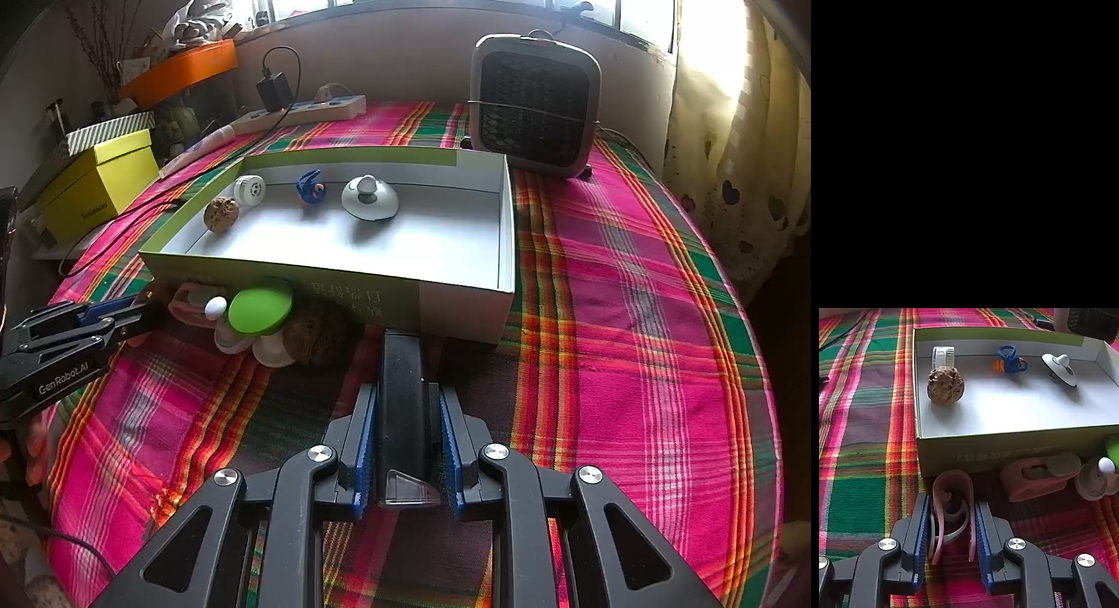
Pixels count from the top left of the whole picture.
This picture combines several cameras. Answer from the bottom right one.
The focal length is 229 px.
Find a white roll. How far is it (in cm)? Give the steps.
Location: (942, 355)
Edges: (931, 357), (954, 357)
Apparent size = 954 - 931 = 23 px
Actual size ≈ 1.9 cm
Distance = focal length · actual size / apparent size = 229 · 1.9 / 23 = 18.9 cm
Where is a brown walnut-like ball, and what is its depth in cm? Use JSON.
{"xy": [945, 385], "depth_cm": 16.2}
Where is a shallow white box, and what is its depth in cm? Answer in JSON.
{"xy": [1043, 436], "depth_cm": 12.1}
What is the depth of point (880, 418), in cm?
17.2
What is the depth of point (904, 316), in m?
0.320
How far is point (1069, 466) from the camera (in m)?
0.124
